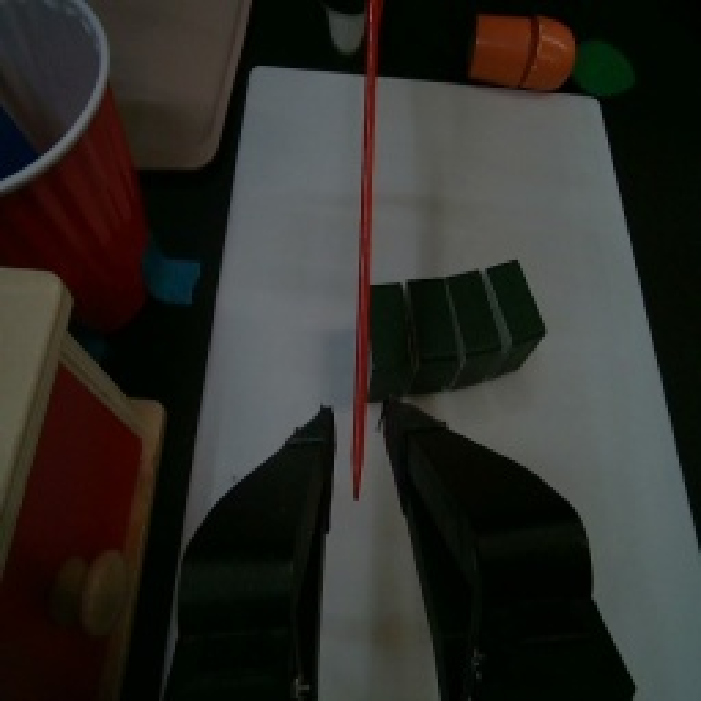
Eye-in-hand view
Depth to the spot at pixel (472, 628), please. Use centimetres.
7.7 cm
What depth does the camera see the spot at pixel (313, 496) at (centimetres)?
9.4 cm
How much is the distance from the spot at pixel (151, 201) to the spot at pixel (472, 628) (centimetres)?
28.5 cm
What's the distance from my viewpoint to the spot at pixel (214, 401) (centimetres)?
24.2 cm
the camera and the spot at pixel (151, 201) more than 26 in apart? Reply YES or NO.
NO
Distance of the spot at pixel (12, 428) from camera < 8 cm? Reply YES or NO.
NO
